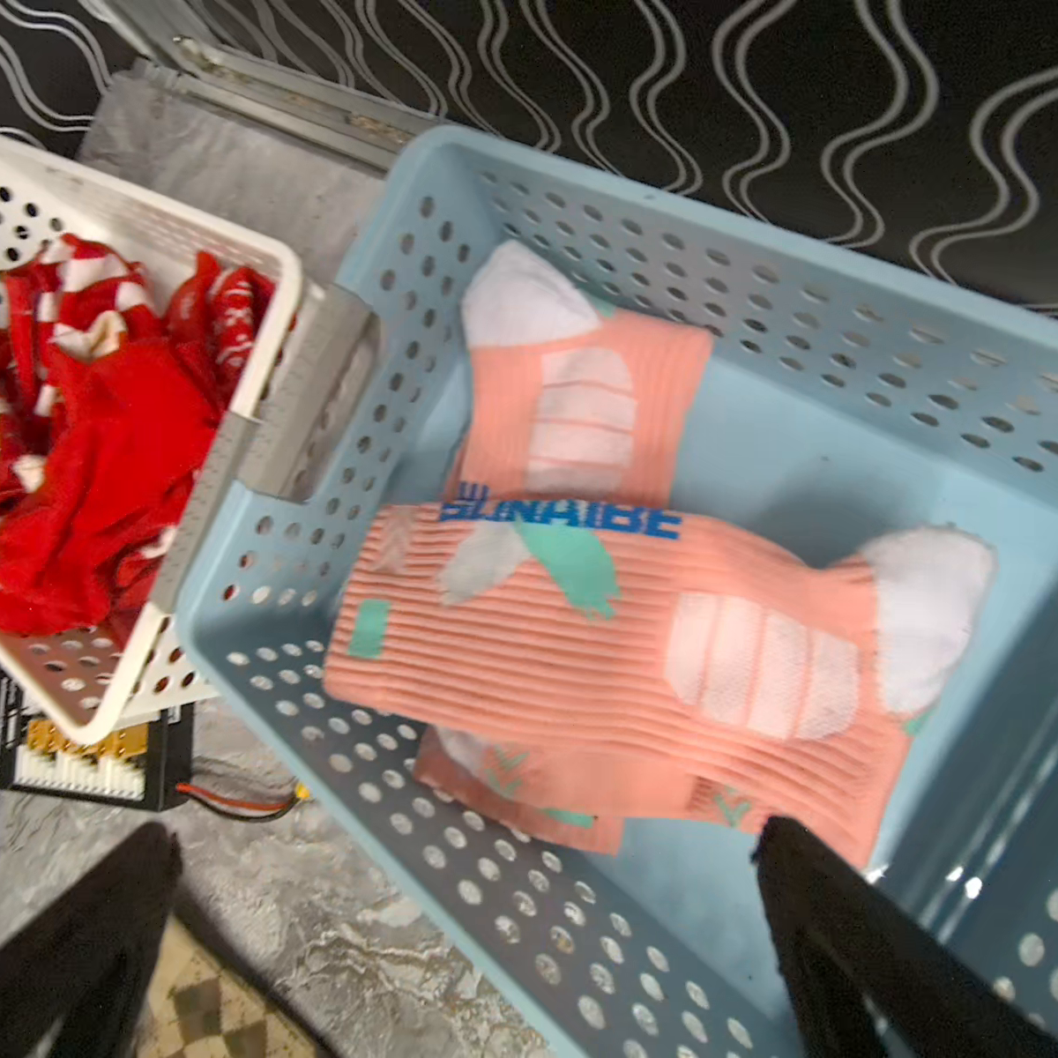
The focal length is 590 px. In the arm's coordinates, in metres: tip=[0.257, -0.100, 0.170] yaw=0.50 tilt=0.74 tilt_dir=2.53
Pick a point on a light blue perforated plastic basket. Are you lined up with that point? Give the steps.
Light blue perforated plastic basket: at (897, 402)
Where the gripper would land if it went straight down: (609, 742)
Error right in the image ≈ 0.097 m
Error up in the image ≈ 0.105 m
Image right, in the arm's axes = (cos(yaw), sin(yaw)) = (cos(0.50), sin(0.50)) = (0.878, 0.479)
Image up, in the arm's axes = (-sin(yaw), cos(yaw)) = (-0.479, 0.878)
Move = error right × image right + error up × image up = 0.097 × (0.878, 0.479) + 0.105 × (-0.479, 0.878) = (0.035, 0.139) m
Target = tip + move = (0.257, -0.100) + (0.035, 0.139) = (0.292, 0.039) m
Distance to move = √(0.035² + 0.139²) = 0.143 m
Lined up (within 0.02 m)? 0.143 ≥ 0.02, so no
